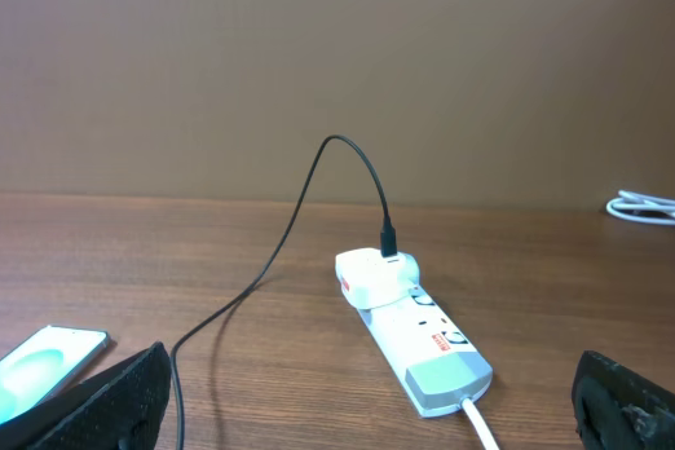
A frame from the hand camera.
> Advance the TCP 0.1 m along its approach direction: would it remain short of the phone? True or false?
true
> hmm, the phone... left of my hand or right?
left
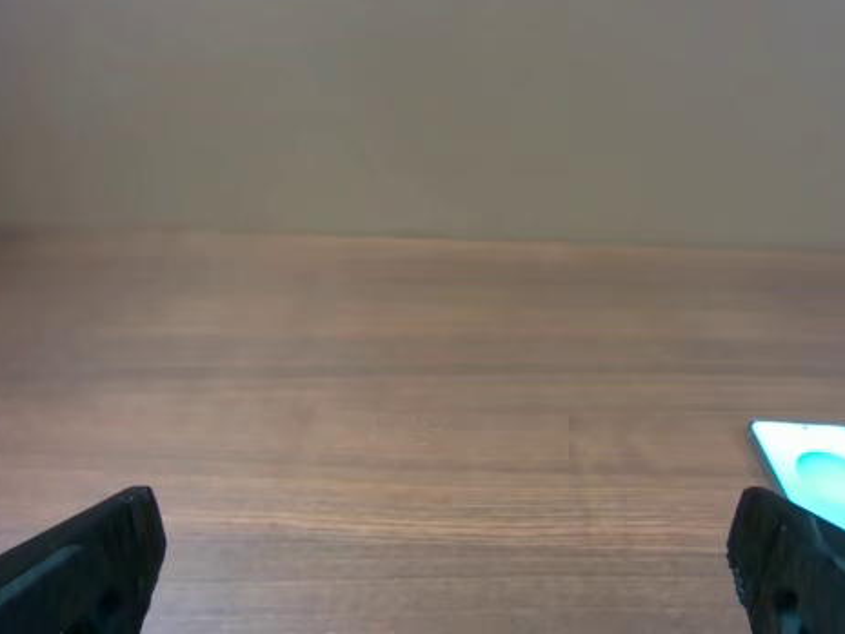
> Advance the TCP 0.3 m along its approach direction: would it remain short of the phone? True or false?
false
> hmm, the phone... left of my hand or right?
right
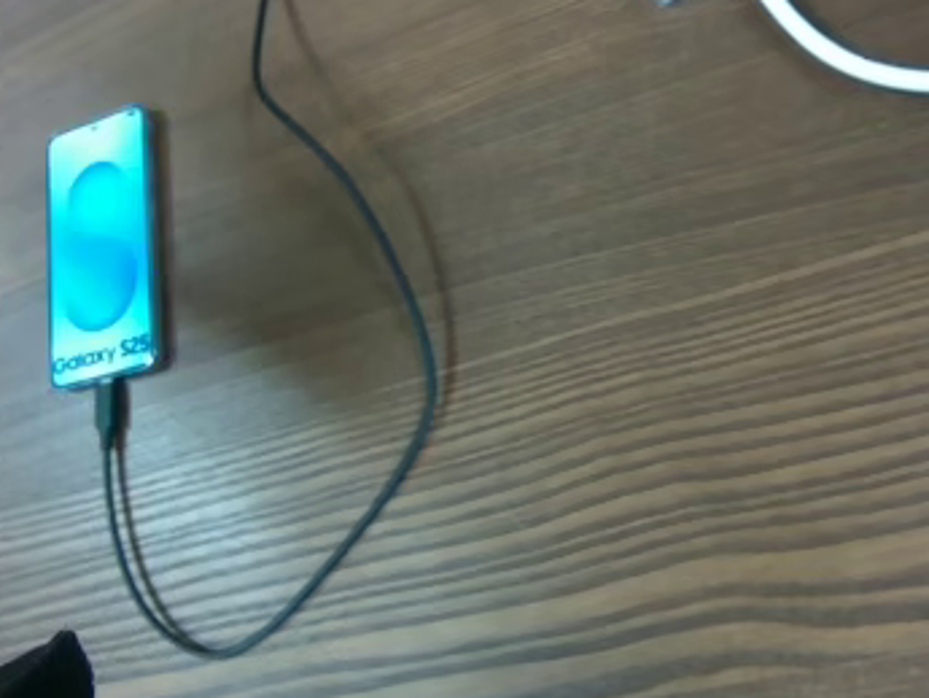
> Advance the TCP 0.9 m along its approach direction: would it remain short of the phone? True or false?
false
> hmm, the phone... left of my hand or right?
left
